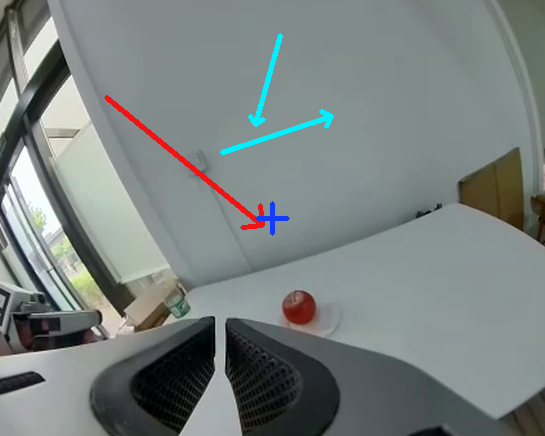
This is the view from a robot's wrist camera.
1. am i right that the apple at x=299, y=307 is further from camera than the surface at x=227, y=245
no
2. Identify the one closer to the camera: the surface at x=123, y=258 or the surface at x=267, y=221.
the surface at x=267, y=221
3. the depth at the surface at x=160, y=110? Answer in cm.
64 centimetres
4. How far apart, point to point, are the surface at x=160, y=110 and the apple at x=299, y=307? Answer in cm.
84 centimetres
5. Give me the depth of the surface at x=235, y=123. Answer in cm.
67 centimetres
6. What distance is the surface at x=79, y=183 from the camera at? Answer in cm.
98 centimetres
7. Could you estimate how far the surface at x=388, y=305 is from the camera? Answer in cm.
40 centimetres
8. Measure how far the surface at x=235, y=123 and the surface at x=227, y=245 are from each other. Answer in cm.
50 centimetres
